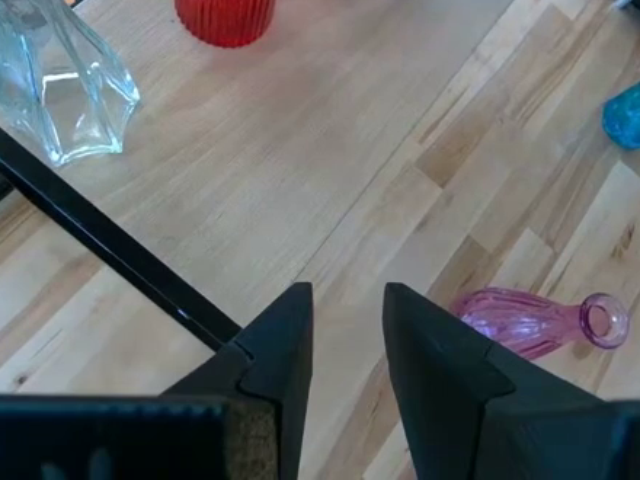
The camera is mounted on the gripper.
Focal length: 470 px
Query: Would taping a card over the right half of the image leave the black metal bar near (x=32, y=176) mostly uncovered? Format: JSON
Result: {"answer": "yes"}
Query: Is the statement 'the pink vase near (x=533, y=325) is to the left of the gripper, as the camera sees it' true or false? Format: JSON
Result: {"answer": "false"}
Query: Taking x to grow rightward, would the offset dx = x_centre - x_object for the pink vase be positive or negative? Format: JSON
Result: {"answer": "negative"}
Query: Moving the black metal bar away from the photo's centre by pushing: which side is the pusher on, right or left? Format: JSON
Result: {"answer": "right"}
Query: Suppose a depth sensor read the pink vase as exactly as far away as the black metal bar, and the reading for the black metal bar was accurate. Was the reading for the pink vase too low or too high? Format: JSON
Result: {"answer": "too low"}
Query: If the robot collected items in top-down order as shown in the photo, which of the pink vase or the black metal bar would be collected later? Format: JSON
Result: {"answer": "the pink vase"}
